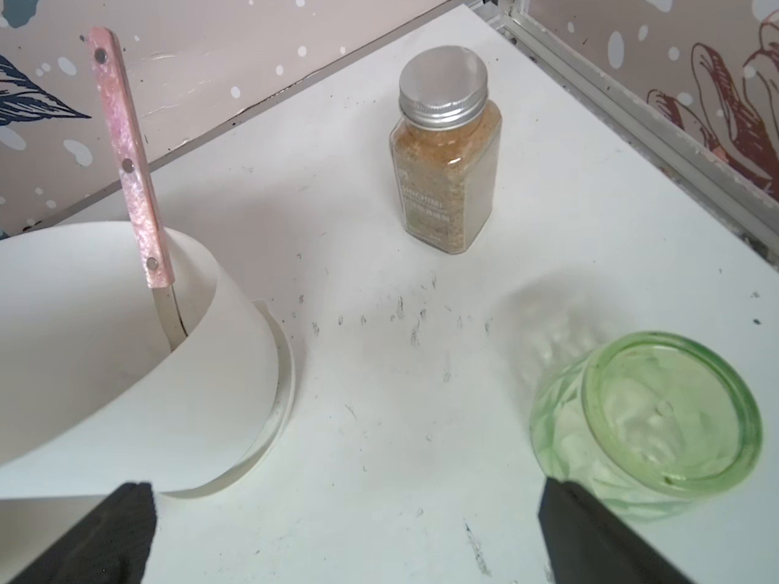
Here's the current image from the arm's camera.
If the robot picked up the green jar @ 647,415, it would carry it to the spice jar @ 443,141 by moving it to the left in the frame.
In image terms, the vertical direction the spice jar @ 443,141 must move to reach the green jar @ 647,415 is down.
